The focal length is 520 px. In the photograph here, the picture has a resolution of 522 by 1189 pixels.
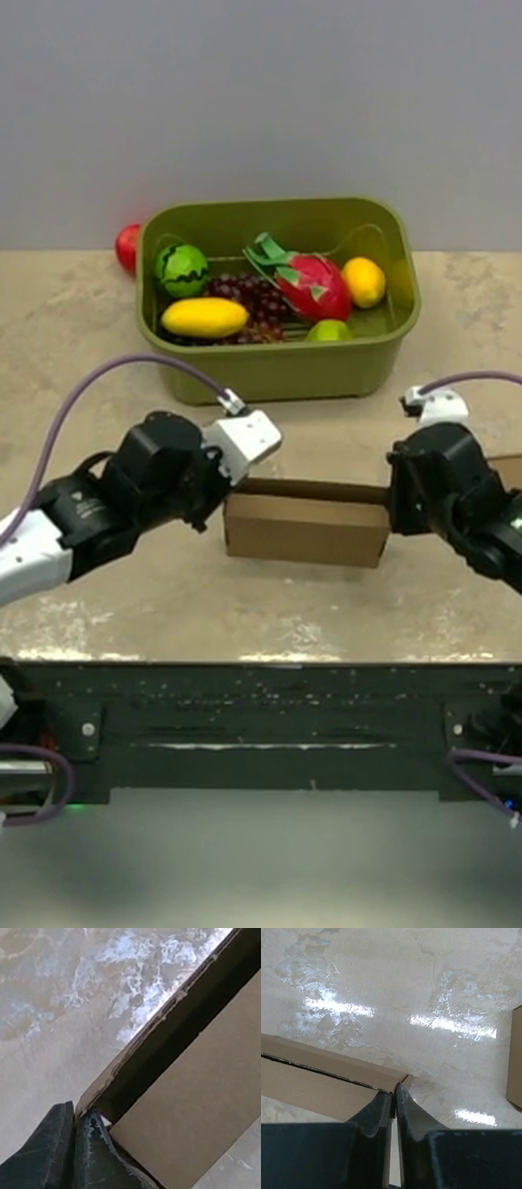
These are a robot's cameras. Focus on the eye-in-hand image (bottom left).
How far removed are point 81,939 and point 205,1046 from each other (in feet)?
0.579

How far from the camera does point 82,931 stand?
30.1cm

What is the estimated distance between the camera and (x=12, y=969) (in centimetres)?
30.6

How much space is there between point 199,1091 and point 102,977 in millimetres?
167

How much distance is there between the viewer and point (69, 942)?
0.990 feet

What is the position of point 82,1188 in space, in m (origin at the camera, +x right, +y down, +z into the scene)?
(-0.008, 0.022, 0.088)

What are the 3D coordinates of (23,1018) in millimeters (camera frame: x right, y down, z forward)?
(-64, -24, 303)

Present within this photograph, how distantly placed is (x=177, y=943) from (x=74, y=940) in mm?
61

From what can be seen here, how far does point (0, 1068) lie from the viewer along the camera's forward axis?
303 millimetres

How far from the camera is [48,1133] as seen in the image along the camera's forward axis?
0.387 feet

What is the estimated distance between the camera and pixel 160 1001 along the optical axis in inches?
11.50

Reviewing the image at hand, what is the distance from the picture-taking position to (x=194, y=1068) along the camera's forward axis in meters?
0.145

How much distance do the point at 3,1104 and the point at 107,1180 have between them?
223 millimetres

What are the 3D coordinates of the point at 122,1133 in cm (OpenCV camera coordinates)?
(-0.2, 2.0, 14.1)

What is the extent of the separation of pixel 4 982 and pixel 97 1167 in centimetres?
22.9

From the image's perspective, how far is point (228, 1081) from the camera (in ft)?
0.475

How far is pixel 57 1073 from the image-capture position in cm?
29.9
